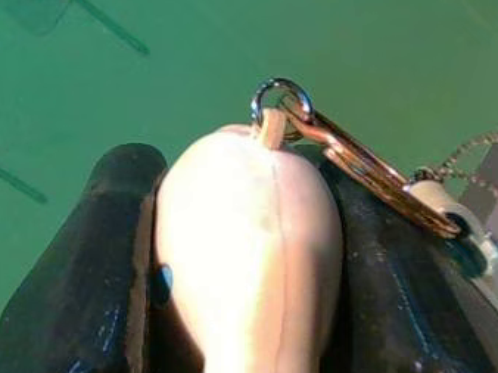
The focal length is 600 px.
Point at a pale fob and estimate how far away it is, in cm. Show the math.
Position in the image: (248, 232)
Edges: (170, 293), (336, 293)
Size in pixels = 336 - 170 = 166 px
Physical size ≈ 1.9 cm
Distance = focal length · physical size / size in pixels = 600 · 1.9 / 166 = 6.9 cm
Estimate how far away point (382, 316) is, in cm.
6.0
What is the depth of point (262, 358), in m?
0.061
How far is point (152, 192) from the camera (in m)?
0.077
